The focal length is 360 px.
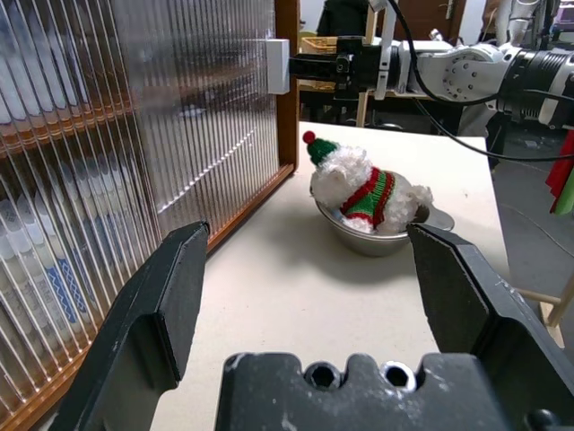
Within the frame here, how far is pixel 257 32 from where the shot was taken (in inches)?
14.74

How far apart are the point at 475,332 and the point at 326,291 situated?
24.5 cm

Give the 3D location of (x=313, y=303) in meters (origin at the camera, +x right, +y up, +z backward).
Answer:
(0.023, -0.073, -0.301)

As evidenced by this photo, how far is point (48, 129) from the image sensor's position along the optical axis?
0.20 metres

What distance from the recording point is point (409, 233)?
0.380 feet

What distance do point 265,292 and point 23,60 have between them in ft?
0.75

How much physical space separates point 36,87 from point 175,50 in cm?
11.6

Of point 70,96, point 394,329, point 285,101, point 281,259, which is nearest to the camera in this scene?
point 70,96

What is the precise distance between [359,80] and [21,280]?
36.2cm

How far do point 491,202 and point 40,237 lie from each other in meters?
0.49

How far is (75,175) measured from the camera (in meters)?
0.22

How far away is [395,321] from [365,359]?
0.24m

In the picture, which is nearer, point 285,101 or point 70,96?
point 70,96

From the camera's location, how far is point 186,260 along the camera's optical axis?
0.09 meters

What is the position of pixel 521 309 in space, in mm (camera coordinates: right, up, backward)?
(46, -18, -68)

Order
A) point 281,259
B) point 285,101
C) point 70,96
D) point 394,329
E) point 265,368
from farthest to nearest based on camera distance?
point 285,101 → point 281,259 → point 394,329 → point 70,96 → point 265,368

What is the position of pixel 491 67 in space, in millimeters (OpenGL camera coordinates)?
(198, 144, -335)

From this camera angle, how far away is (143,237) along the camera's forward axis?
0.929 feet

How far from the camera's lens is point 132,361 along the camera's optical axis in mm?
65

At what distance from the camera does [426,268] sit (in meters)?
0.10

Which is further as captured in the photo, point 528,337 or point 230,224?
point 230,224

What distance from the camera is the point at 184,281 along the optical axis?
3.26 inches
